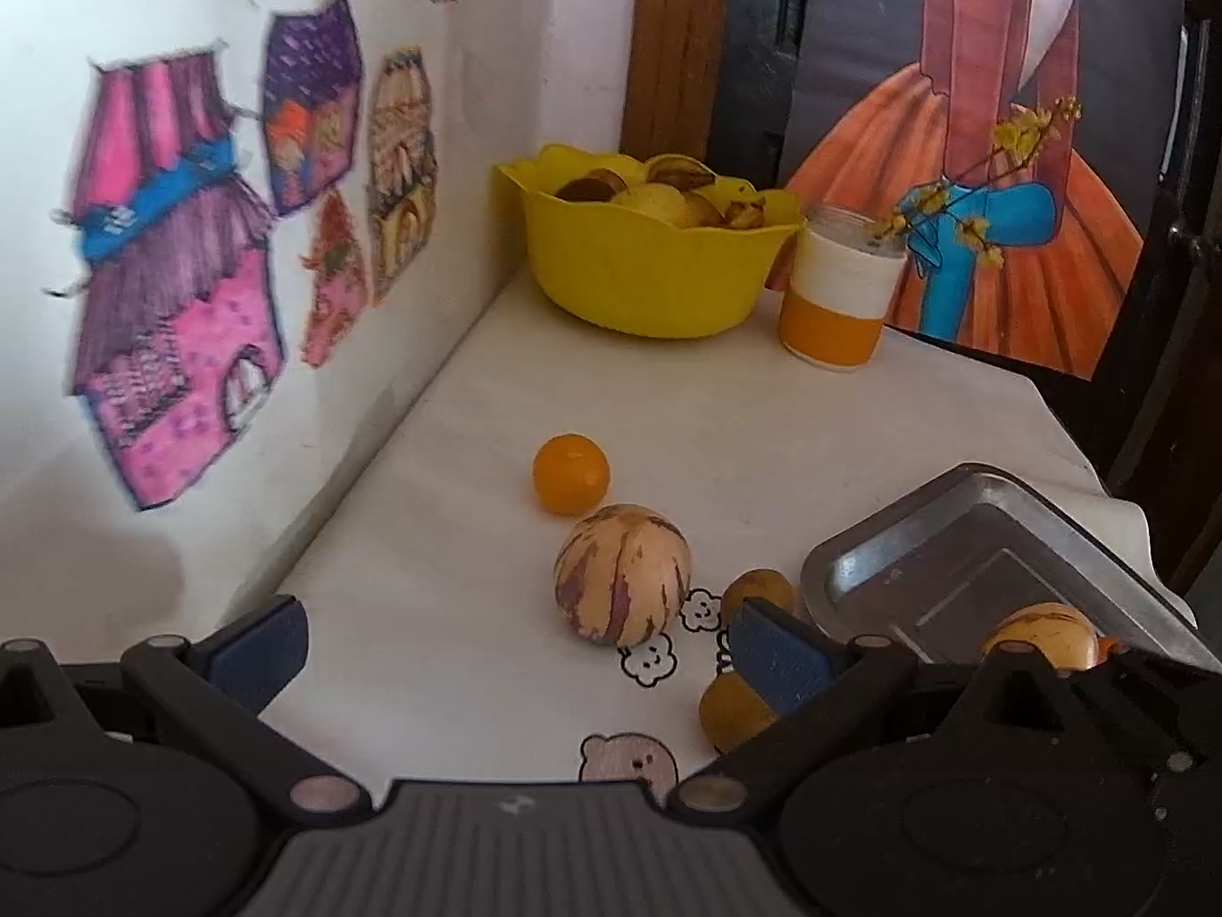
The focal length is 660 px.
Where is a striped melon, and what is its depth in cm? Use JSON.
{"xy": [625, 565], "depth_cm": 20.8}
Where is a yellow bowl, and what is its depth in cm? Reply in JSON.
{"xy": [614, 267], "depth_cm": 38.7}
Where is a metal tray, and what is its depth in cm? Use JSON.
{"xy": [971, 549], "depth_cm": 27.8}
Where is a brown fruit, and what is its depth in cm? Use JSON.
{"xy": [763, 578], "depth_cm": 22.9}
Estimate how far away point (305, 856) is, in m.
0.049
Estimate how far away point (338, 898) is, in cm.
4.3
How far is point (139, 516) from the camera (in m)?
0.144
